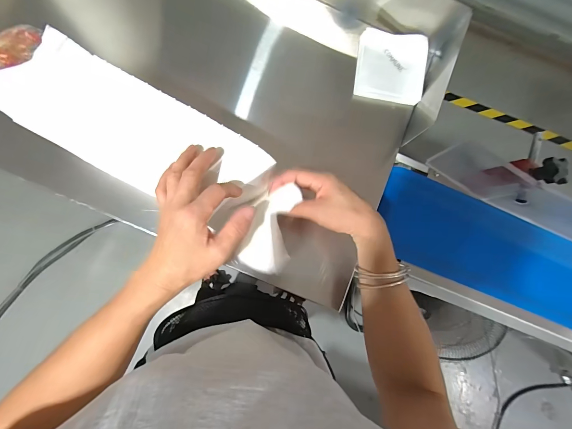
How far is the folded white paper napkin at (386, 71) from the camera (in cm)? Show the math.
Opposite edges: (396, 34), (386, 102)
Physical size: about 12.2 cm
Size in pixels = sqrt((396 - 386)^2 + (102 - 34)^2) = 69 px
Focal length: about 280 px
Distance = focal length * physical size / size in pixels = 280 * 12.2 / 69 = 49.5 cm
